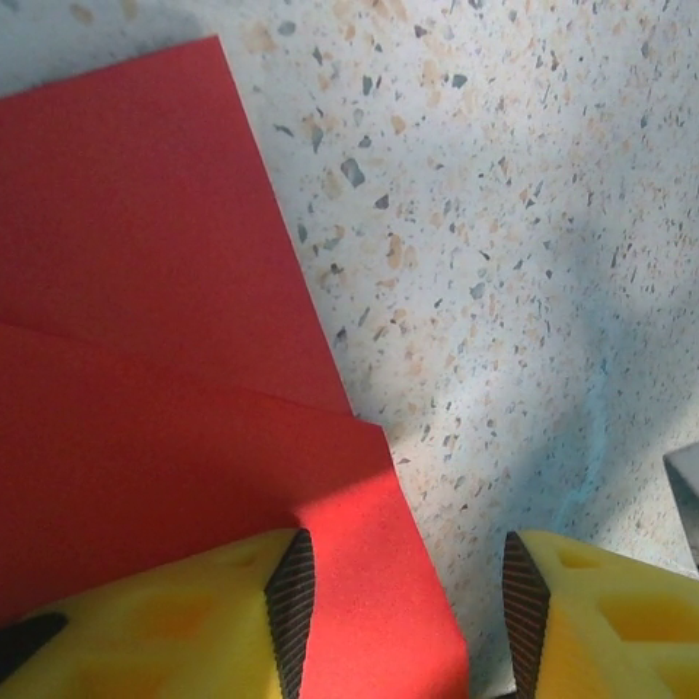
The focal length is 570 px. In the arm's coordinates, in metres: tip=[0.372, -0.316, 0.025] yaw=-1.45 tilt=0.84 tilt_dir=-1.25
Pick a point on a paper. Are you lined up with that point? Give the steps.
Paper: pixel (123, 364)
Where the gripper would land, going straight down: (357, 526)
Gap right in the picture ≈ -0.034 m
Gap up in the picture ≈ 0.039 m
Picture right, in the arm's axes = (cos(yaw), sin(yaw)) = (cos(-1.45), sin(-1.45)) = (0.121, -0.993)
Picture up, in the arm's axes = (-sin(yaw), cos(yaw)) = (0.993, 0.121)
Move = gap right · picture right + gap up · picture up = -0.034 · (0.121, -0.993) + 0.039 · (0.993, 0.121) = (0.035, 0.038) m
Target = tip + move = (0.372, -0.316) + (0.035, 0.038) = (0.407, -0.278) m
Distance to move = √(0.035² + 0.038²) = 0.052 m
Lined up (within 0.02 m)? 0.052 ≥ 0.02, so no
